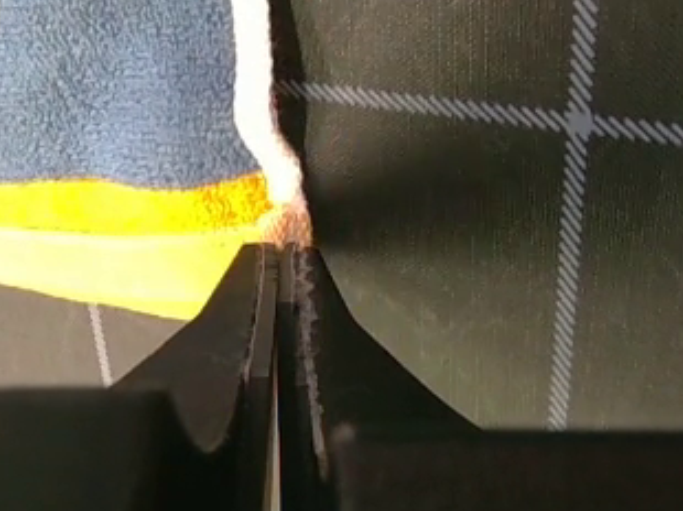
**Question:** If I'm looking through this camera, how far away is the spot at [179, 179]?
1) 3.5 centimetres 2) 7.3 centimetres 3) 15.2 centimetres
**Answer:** 3) 15.2 centimetres

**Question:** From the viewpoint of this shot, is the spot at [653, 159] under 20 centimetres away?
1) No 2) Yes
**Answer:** 2) Yes

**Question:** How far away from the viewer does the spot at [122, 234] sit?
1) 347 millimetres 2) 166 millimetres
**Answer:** 2) 166 millimetres

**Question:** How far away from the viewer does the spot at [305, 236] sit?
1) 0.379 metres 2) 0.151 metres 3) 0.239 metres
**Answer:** 2) 0.151 metres

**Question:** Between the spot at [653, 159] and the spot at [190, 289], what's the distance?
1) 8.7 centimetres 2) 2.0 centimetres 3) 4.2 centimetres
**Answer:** 1) 8.7 centimetres

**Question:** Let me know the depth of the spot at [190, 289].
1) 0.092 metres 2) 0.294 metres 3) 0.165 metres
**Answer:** 3) 0.165 metres

